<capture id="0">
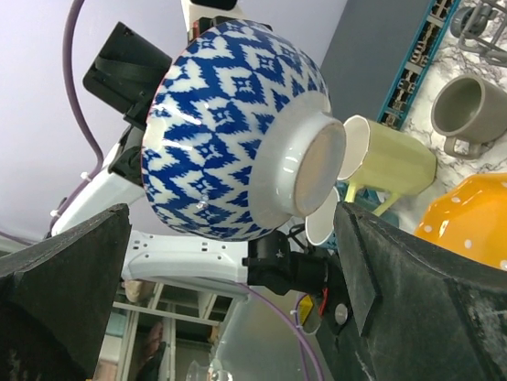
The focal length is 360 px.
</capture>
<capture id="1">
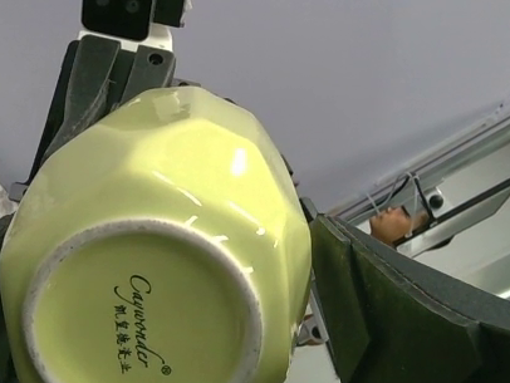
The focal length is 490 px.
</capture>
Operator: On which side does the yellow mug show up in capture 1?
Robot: Left
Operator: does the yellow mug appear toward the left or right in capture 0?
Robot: Right
